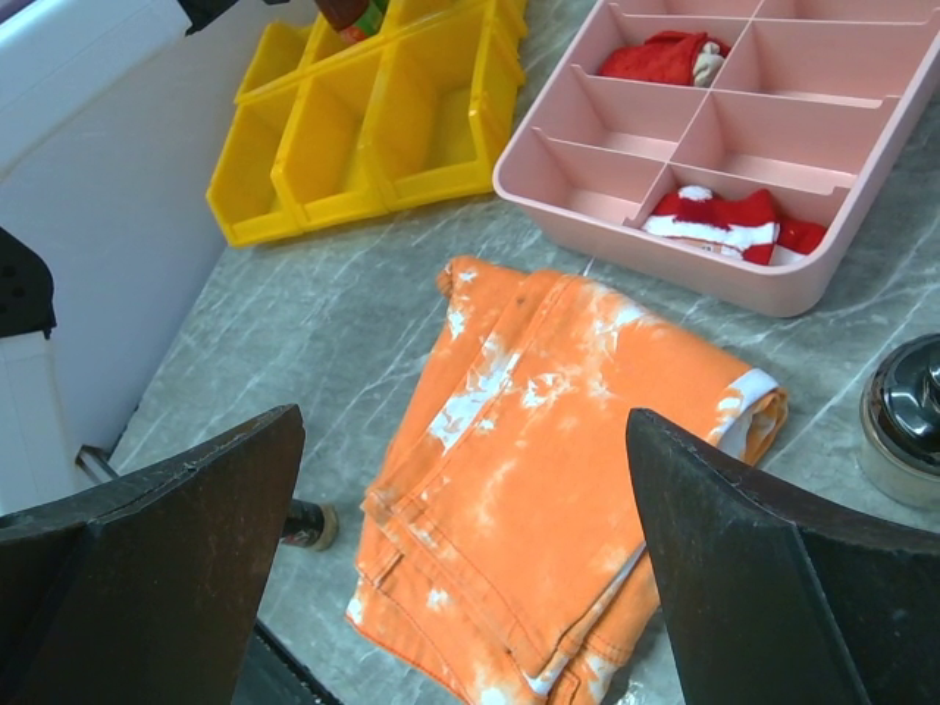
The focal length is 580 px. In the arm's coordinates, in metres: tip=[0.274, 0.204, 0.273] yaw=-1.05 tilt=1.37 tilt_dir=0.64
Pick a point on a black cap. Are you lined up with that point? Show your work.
Black cap: pixel (905, 382)
Where the gripper would land if lowered vertically: (691, 544)
Offset right in the picture ≈ 0.116 m
Offset up in the picture ≈ 0.043 m
Picture right, in the arm's axes = (cos(yaw), sin(yaw)) = (cos(-1.05), sin(-1.05)) = (0.498, -0.867)
Picture up, in the arm's axes = (-sin(yaw), cos(yaw)) = (0.867, 0.498)
Move = offset right × picture right + offset up × picture up = 0.116 × (0.498, -0.867) + 0.043 × (0.867, 0.498) = (0.095, -0.079) m
New position = tip + move = (0.274, 0.204) + (0.095, -0.079) = (0.369, 0.125) m
Length of the move = √(0.095² + (-0.079)²) = 0.124 m
Lined up (within 0.02 m)? 0.124 ≥ 0.02, so no
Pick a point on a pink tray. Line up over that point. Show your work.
Pink tray: pixel (814, 103)
Where the gripper would land if lowered vertically: (691, 544)
Offset right in the picture ≈ 0.124 m
Offset up in the picture ≈ 0.239 m
Picture right, in the arm's axes = (cos(yaw), sin(yaw)) = (cos(-1.05), sin(-1.05)) = (0.498, -0.867)
Picture up, in the arm's axes = (-sin(yaw), cos(yaw)) = (0.867, 0.498)
Move = offset right × picture right + offset up × picture up = 0.124 × (0.498, -0.867) + 0.239 × (0.867, 0.498) = (0.269, 0.012) m
New position = tip + move = (0.274, 0.204) + (0.269, 0.012) = (0.543, 0.216) m
Length of the move = √(0.269² + 0.012²) = 0.269 m
Lined up already (within 0.02 m)? 0.269 ≥ 0.02, so no
